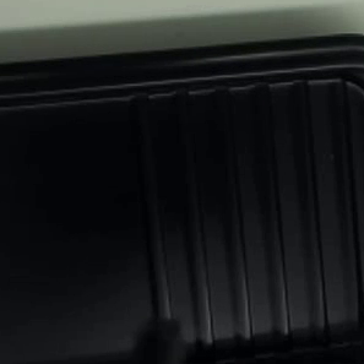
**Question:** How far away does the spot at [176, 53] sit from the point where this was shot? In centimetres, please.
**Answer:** That's 37.7 centimetres.

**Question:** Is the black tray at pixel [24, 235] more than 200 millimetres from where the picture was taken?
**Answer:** Yes

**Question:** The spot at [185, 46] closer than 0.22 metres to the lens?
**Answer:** No

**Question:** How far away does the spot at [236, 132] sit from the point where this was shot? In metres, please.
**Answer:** It's 0.390 metres away.

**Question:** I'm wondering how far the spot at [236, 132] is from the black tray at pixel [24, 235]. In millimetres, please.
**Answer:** They're about 100 millimetres apart.

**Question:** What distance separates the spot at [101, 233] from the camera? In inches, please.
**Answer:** 15.3 inches or so.

